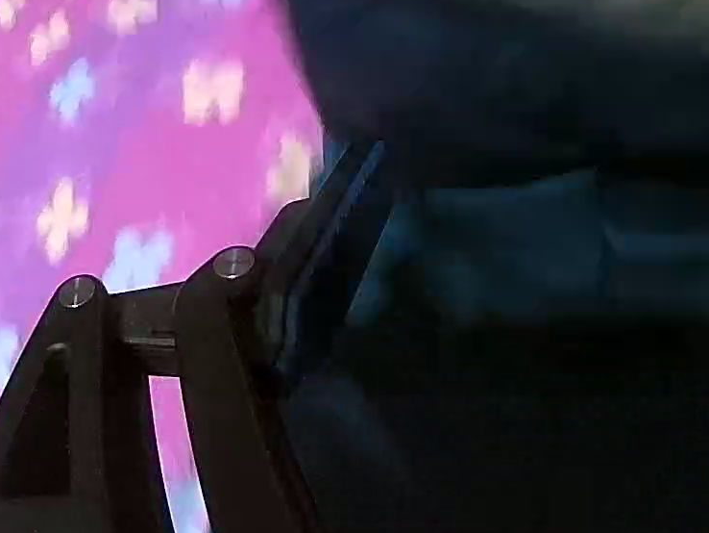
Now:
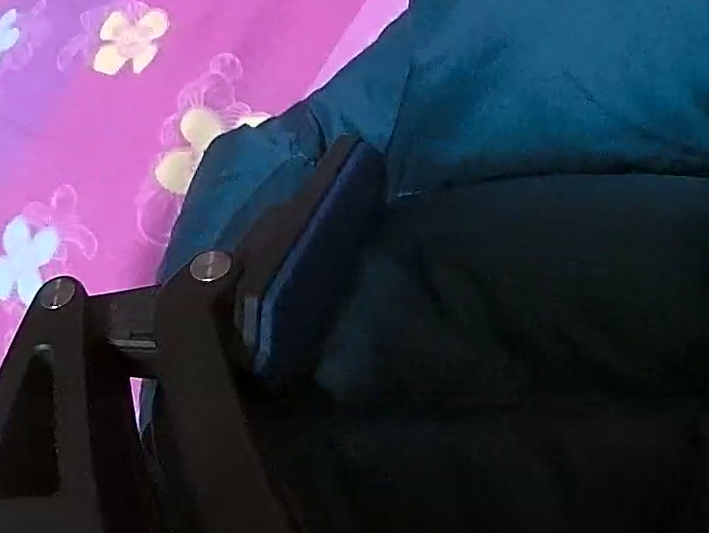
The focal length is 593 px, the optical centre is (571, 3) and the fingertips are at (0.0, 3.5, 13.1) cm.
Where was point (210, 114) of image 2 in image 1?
[302, 152]
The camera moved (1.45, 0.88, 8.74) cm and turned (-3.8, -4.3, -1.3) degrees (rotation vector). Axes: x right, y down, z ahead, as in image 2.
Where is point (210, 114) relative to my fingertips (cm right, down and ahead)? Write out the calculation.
Match in image 1: (302, 152)
Lens distortion: too large to triangulate
Depth by eye: about 17.3 cm
Right of the camera: about -12.3 cm
Down from the camera: about 3.8 cm
From the fingertips = (right, down, depth) - fingertips = (-12.3, 3.8, 17.3) - (0.0, 3.5, 13.1) = (-12.3, 0.3, 4.2) cm
Between the fingers? no
